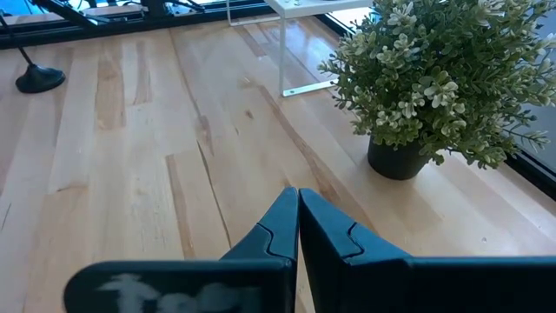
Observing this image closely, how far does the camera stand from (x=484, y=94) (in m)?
0.209

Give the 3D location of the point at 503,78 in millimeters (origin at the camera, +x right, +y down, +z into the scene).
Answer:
(158, -53, 195)

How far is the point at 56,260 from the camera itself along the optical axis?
26.5 cm

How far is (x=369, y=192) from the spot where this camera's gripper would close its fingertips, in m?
0.240

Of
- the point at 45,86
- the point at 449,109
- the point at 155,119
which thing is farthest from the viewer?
the point at 45,86

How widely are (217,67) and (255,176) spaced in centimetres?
27.2

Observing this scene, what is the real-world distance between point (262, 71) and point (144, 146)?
0.245m

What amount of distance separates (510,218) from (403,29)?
9.64 inches

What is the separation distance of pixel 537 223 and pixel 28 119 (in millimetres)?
661

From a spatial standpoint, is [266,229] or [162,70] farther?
[162,70]

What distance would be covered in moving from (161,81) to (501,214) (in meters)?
0.515

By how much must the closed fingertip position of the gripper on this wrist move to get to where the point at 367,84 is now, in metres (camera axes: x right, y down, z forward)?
(0.066, -0.078, 0.129)

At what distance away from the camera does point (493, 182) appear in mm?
340

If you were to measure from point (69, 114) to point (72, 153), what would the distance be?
9.4 cm

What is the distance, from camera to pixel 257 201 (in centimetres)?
31.6

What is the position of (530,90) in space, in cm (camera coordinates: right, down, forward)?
(17.7, -4.5, 19.5)

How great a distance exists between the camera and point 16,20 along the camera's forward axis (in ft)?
2.000

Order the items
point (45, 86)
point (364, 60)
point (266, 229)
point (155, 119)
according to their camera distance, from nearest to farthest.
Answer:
point (266, 229) < point (364, 60) < point (155, 119) < point (45, 86)

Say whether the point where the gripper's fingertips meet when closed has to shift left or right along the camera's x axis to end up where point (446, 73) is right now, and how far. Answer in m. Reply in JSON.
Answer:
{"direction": "right", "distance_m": 0.106}

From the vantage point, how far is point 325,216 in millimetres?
80

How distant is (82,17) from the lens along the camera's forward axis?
56.2 centimetres

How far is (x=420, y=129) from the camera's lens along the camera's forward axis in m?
0.228

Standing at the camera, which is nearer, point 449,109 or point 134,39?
point 449,109

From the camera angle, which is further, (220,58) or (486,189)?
(220,58)

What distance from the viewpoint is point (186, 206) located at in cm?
31.0

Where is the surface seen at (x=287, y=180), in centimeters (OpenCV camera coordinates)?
(1.4, 3.0, 33.8)

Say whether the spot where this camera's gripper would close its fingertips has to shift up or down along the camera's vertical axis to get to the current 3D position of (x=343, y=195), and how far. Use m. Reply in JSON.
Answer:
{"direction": "down", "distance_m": 0.027}
